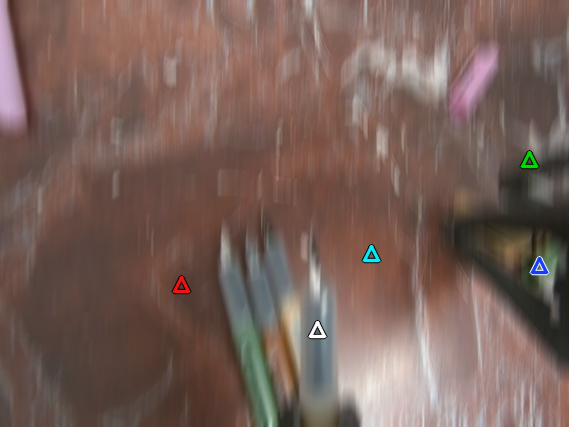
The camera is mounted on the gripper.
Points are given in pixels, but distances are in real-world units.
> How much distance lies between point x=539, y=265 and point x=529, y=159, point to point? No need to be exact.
Close to 8 centimeters.
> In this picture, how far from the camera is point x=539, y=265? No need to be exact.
Somewhere near 19 centimeters.
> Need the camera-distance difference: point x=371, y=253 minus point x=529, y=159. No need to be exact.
My estimate is -4 centimeters.
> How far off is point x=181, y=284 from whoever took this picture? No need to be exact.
I'd estimate 16 centimeters.
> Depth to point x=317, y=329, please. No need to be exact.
Depth: 8 centimeters.
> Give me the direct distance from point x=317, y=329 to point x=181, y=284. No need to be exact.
Around 10 centimeters, point to point.
